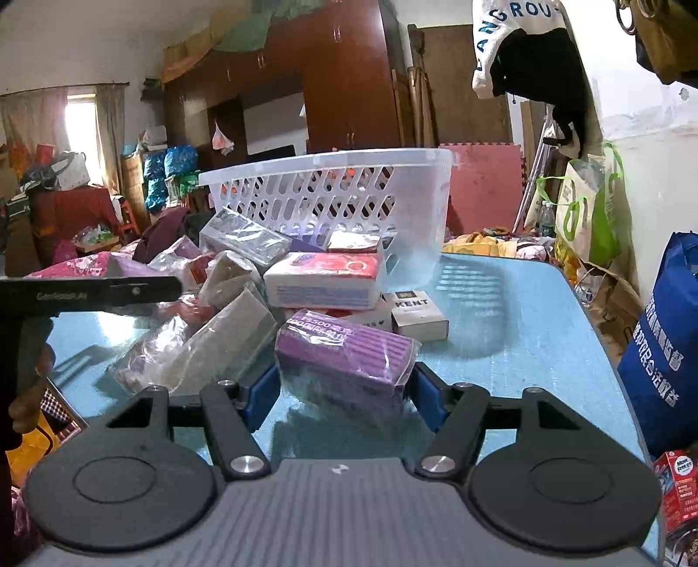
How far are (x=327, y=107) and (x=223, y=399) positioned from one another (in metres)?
2.71

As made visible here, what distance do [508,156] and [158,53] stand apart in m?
4.28

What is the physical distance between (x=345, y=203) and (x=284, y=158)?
0.224 feet

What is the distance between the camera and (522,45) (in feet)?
2.69

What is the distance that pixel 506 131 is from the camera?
229.7cm

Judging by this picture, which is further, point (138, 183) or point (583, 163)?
point (138, 183)

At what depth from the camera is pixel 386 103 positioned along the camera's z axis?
2.15m

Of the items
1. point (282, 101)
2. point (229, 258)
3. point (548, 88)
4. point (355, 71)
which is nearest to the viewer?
point (229, 258)

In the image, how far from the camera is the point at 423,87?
2.33 m

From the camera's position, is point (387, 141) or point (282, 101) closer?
point (387, 141)

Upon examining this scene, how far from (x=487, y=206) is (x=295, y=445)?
9.063 feet

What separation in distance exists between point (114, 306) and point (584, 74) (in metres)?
1.47

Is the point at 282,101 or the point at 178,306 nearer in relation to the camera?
the point at 178,306

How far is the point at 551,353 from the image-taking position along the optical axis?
18.7cm

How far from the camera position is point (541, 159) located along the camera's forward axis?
57.20 inches

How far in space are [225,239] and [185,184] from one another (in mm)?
3204

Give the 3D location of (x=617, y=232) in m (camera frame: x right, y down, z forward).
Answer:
(0.825, -0.183, 0.719)

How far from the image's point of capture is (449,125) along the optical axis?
2.44 meters

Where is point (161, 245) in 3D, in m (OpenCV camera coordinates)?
(-0.774, -0.200, 1.205)

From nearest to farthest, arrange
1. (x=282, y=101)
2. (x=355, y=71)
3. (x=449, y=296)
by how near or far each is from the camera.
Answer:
(x=449, y=296) < (x=355, y=71) < (x=282, y=101)

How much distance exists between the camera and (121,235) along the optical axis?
2.69 m

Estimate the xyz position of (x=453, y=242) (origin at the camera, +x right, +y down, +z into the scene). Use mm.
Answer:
(433, -203, 1249)

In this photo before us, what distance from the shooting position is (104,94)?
2.46 meters
